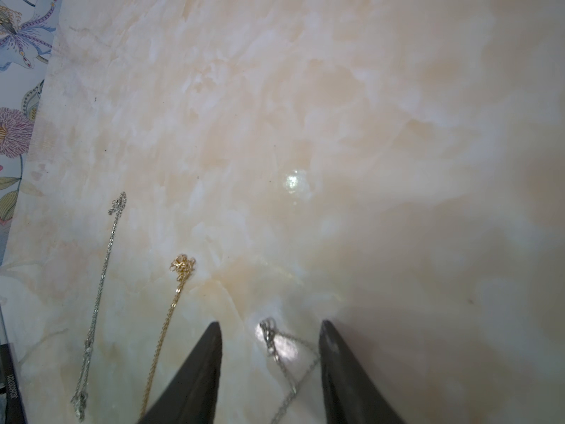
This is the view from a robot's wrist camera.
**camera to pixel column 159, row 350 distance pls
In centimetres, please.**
15.8 centimetres.

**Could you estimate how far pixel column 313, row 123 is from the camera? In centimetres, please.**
Roughly 11.3 centimetres.

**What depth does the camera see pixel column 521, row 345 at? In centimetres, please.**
Estimated at 7.2 centimetres.

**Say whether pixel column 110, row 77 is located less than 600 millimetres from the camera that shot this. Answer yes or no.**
Yes

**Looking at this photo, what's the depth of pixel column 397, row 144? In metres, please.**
It's about 0.093 metres away.

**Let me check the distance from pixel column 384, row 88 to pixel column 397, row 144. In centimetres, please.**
It comes to 2.3 centimetres.

